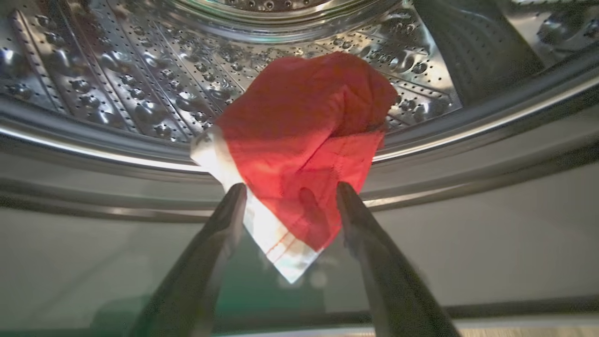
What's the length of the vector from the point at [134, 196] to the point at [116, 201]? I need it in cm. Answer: 1 cm.
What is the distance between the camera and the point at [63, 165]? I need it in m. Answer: 0.11 m.
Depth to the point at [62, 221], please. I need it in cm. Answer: 10 cm.
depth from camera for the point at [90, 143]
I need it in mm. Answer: 126 mm.
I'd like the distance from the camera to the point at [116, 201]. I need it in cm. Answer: 12 cm.
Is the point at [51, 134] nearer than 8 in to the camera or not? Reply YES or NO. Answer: YES.
